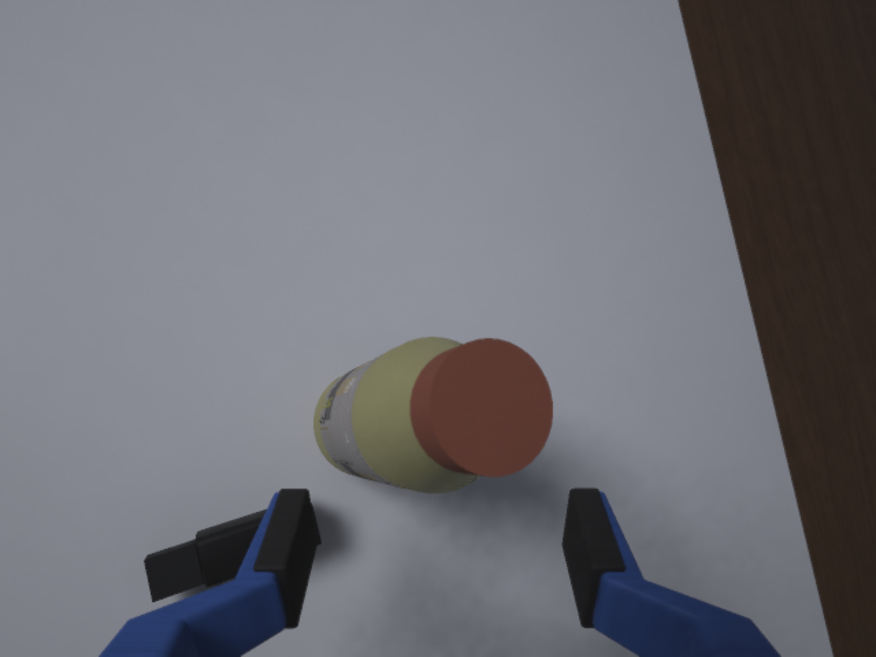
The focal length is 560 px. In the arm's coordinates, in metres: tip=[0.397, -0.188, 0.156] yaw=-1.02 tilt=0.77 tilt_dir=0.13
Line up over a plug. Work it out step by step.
Plug: pixel (204, 557)
Spot straight below the gripper: (359, 490)
Error right in the image ≈ -0.054 m
Error up in the image ≈ -0.017 m
Image right, in the arm's axes = (cos(yaw), sin(yaw)) = (cos(-1.02), sin(-1.02)) = (0.523, -0.852)
Image up, in the arm's axes = (-sin(yaw), cos(yaw)) = (0.852, 0.523)
Move = error right · image right + error up · image up = -0.054 · (0.523, -0.852) + (-0.017) · (0.852, 0.523) = (-0.043, 0.037) m
Goal = tip + move = (0.397, -0.188) + (-0.043, 0.037) = (0.354, -0.151) m
Length of the move = √((-0.043)² + 0.037²) = 0.057 m
Lined up to begin with (within 0.02 m)? 0.057 ≥ 0.02, so no
